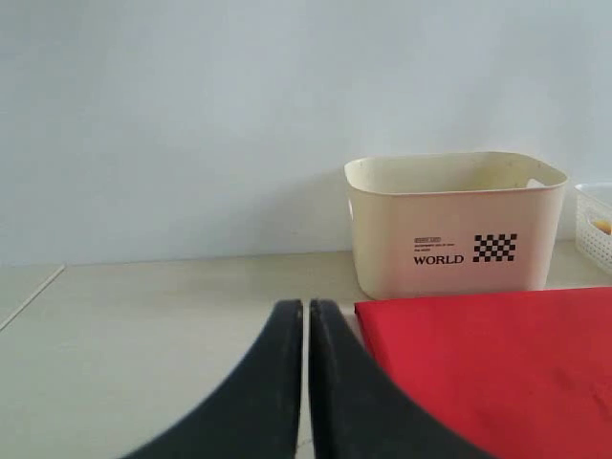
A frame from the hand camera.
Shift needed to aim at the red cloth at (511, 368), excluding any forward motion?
right: 0.184 m; down: 0.212 m

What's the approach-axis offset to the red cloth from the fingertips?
0.248 m

